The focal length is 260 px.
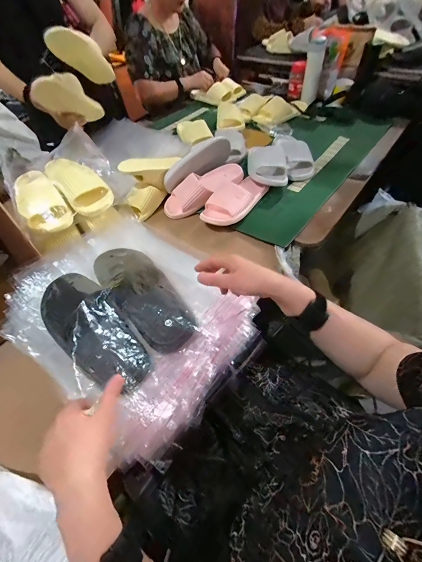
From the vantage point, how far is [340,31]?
3.941ft

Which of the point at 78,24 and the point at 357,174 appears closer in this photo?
the point at 357,174

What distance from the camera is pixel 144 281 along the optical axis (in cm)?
47.5

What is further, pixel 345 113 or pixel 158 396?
pixel 345 113

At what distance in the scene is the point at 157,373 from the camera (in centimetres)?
42.7

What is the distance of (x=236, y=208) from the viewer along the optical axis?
27.22 inches

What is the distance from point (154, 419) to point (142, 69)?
1536 millimetres

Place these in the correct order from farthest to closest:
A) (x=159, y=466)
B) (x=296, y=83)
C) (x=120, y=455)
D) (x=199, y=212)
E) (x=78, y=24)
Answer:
(x=296, y=83) > (x=78, y=24) > (x=199, y=212) > (x=159, y=466) > (x=120, y=455)

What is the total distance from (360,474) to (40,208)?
75.2 centimetres

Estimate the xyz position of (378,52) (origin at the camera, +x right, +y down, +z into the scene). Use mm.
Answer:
(792, -1077, 1225)

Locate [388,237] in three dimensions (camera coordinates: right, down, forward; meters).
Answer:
(0.526, -0.127, 0.768)

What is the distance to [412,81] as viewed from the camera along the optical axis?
1.212 meters

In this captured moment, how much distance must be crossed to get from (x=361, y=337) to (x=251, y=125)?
1.113m

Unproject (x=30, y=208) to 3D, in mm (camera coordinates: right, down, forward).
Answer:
(-430, -173, 619)

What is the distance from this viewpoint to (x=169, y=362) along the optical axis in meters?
0.442

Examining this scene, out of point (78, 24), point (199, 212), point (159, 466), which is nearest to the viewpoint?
point (159, 466)

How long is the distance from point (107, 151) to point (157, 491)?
4.161 feet

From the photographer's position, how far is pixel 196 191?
0.761m

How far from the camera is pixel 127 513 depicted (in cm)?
42.0

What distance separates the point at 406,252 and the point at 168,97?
135.0 centimetres

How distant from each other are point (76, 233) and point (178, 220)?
27.9 cm

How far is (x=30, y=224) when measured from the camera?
0.609 metres

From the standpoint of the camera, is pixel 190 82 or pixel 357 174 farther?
pixel 190 82
